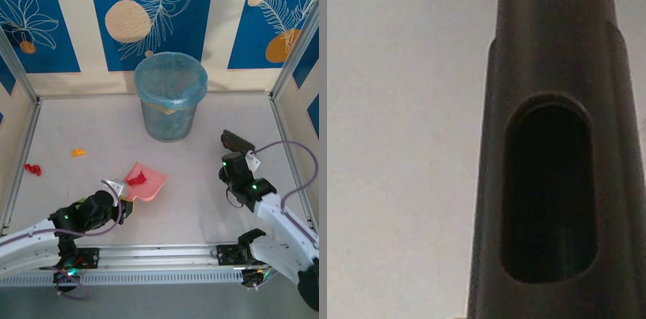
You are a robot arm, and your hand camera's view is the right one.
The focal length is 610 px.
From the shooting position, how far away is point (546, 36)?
0.307 ft

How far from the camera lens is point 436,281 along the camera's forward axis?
0.242 metres

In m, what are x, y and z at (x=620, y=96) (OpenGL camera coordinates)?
(0.020, 0.009, -0.089)

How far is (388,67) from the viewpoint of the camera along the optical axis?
10.76 inches

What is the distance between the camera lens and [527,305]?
0.073 m

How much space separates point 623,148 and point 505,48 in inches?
1.00

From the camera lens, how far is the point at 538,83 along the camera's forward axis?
0.291 ft

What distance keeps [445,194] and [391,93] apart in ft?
0.177

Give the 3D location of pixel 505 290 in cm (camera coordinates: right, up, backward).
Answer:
(0.3, -1.6, -7.5)

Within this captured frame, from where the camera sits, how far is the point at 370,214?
0.865 feet

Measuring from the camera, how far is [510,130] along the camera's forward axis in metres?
0.087

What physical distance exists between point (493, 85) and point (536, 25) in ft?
0.039

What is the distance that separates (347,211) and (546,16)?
192 mm

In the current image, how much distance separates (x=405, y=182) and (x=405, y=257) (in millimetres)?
31

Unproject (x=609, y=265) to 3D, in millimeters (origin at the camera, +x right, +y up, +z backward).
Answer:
(15, -13, -74)

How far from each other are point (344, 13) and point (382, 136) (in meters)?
0.067

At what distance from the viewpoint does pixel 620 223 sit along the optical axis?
77 mm

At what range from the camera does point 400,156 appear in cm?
26.1
